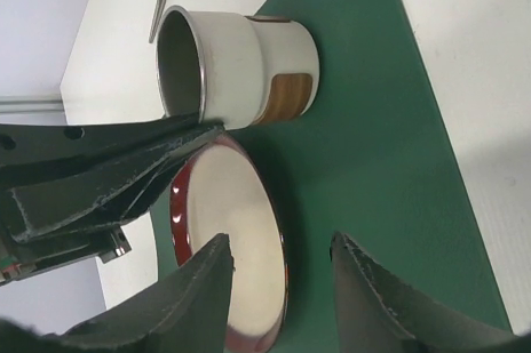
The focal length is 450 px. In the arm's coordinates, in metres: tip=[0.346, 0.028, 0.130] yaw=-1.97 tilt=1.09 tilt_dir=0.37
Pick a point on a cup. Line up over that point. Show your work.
Cup: pixel (245, 57)
Spot straight below the gripper: (474, 197)
Offset right in the image ≈ -0.105 m
Offset up in the image ≈ 0.070 m
Image right, in the arm's axes = (cos(yaw), sin(yaw)) = (cos(-1.97), sin(-1.97)) = (-0.389, -0.921)
Image up, in the arm's axes = (-sin(yaw), cos(yaw)) = (0.921, -0.389)
Move = offset right × image right + offset up × image up = -0.105 × (-0.389, -0.921) + 0.070 × (0.921, -0.389) = (0.105, 0.069) m
Target = tip + move = (0.346, 0.028) + (0.105, 0.069) = (0.451, 0.097) m
Distance to move = √(0.105² + 0.069²) = 0.126 m
Lined up before the move (within 0.02 m)? 0.126 ≥ 0.02, so no
